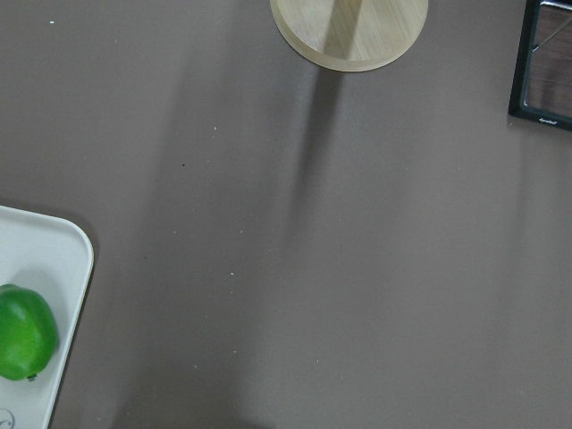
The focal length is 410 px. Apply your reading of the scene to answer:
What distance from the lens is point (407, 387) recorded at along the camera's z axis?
347mm

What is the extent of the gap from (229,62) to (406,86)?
16.5cm

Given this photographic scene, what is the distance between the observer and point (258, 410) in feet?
1.11

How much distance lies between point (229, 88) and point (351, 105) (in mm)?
113

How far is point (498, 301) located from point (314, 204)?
0.596 ft

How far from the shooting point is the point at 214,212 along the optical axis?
0.36 metres

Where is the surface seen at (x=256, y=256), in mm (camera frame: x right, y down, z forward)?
(-26, 37, 357)

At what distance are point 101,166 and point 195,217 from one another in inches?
3.70

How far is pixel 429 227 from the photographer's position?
1.204 ft

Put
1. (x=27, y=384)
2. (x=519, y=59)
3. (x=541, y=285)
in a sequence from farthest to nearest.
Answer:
(x=519, y=59) > (x=541, y=285) > (x=27, y=384)

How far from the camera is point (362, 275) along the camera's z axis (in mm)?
359

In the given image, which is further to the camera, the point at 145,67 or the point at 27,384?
the point at 145,67

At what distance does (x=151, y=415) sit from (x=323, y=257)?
0.627 feet

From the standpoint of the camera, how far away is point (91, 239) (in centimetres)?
35.3

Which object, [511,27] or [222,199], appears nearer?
[222,199]

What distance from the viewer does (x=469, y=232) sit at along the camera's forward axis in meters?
0.37

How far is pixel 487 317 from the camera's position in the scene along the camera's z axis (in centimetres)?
35.8

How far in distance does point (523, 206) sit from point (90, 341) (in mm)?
393

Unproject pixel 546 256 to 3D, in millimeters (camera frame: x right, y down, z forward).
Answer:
(231, 38, 368)

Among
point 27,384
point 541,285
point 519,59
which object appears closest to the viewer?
point 27,384

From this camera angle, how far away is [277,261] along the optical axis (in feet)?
1.17

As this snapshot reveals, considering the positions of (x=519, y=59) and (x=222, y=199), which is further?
(x=519, y=59)

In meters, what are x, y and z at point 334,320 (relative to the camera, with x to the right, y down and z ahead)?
(0.041, 0.091, 0.352)
